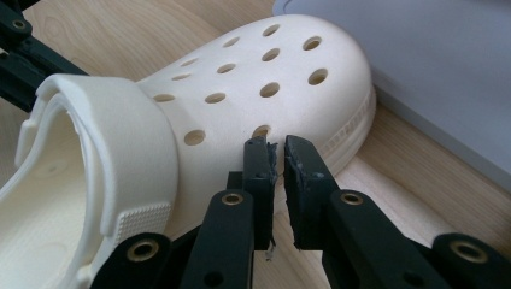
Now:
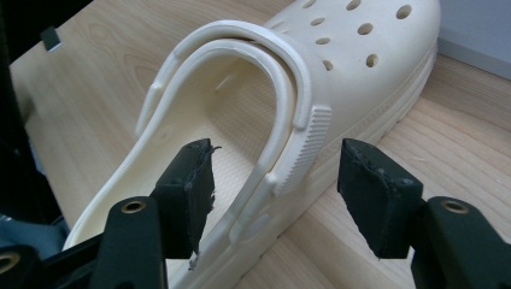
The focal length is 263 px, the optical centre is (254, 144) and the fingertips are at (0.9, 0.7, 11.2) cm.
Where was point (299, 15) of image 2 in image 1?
[214, 55]
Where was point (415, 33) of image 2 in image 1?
[324, 104]
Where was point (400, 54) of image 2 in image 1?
[300, 129]
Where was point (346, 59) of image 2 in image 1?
[227, 129]
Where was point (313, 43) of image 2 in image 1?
[202, 101]
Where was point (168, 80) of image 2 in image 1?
[39, 119]
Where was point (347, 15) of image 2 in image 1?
[259, 67]
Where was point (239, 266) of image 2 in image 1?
out of view
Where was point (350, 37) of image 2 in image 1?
[247, 99]
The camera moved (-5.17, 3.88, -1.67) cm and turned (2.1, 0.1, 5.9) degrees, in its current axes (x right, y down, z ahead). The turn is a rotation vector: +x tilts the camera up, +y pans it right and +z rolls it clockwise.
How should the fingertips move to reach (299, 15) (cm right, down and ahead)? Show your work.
Same point in image 1: (214, 55)
Lens distortion: small
Corrected for the turn = (214, 55) rotated by (-2.1, -0.1, -5.9) degrees = (206, 70)
Parallax in x = 206 - 299 = -93 px
Pixels from centre = 206 - 254 = -48 px
Depth = (focal length · move right - pixels from centre · move ahead) / parallax = (263 · (-5.17) - (-48) · (-1.67)) / (-93) = (-1359.71 - 80.16) / (-93) = -1439.87 / (-93) = 15.5 cm
Right of the camera = (x - centre x) · depth / focal length = (299 - 254) · 15.5 / 263 = 2.7 cm
Down from the camera = (y - centre y) · depth / focal length = (15 - 144) · 15.5 / 263 = -7.6 cm
From the fingertips = (right, down, depth) - fingertips = (2.7, -7.6, 15.5) - (0.9, 0.7, 11.2) = (1.8, -8.3, 4.3) cm
Between the fingers? no
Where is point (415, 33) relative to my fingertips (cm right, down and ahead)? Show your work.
Same point in image 1: (324, 104)
Lens distortion: small
Corrected for the turn = (324, 104) rotated by (-2.1, -0.1, -5.9) degrees = (319, 107)
Parallax in x = 319 - 415 = -96 px
Pixels from centre = 319 - 254 = 65 px
Depth = (focal length · move right - pixels from centre · move ahead) / parallax = (263 · (-5.17) - 65 · (-1.67)) / (-96) = (-1359.71 - (-108.55)) / (-96) = -1251.16 / (-96) = 13.0 cm
Right of the camera = (x - centre x) · depth / focal length = (415 - 254) · 13.0 / 263 = 8.0 cm
Down from the camera = (y - centre y) · depth / focal length = (33 - 144) · 13.0 / 263 = -5.5 cm
From the fingertips = (right, down, depth) - fingertips = (8.0, -5.5, 13.0) - (0.9, 0.7, 11.2) = (7.1, -6.2, 1.8) cm
Between the fingers? no
